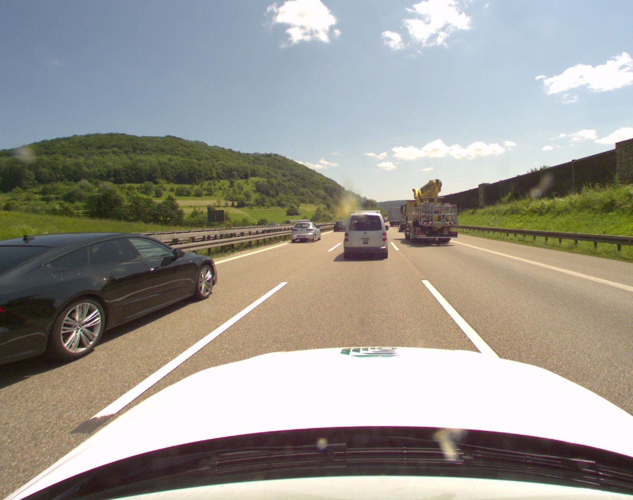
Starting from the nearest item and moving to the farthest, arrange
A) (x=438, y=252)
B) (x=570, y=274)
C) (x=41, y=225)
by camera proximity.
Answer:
(x=570, y=274) → (x=438, y=252) → (x=41, y=225)

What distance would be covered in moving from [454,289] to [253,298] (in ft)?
13.6

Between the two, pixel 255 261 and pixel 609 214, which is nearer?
pixel 255 261

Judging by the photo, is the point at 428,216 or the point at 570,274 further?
the point at 428,216

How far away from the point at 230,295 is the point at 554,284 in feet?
22.7

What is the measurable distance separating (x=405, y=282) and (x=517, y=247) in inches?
432

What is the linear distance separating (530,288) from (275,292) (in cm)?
536

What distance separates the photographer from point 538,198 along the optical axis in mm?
26157

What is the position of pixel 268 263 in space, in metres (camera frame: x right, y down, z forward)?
(-1.66, 0.43, 13.10)

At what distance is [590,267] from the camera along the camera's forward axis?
9.13m

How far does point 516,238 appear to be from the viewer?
1980 centimetres

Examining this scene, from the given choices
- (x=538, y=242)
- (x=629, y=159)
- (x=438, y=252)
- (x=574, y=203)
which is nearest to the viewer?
(x=438, y=252)

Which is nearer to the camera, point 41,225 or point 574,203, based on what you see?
point 574,203

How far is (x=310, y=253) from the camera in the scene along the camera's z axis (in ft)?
54.1

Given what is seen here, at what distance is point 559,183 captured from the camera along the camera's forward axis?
26294 millimetres

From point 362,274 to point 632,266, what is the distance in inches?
308

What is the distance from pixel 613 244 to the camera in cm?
1165

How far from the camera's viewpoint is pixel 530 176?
31.2 meters

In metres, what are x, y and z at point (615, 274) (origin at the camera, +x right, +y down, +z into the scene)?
(7.47, 0.65, 7.82)

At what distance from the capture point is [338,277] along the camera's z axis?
9.28m

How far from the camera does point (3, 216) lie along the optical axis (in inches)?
1367

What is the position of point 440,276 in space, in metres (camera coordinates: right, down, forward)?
(3.22, 0.68, 8.67)

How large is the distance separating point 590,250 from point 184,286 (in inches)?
558
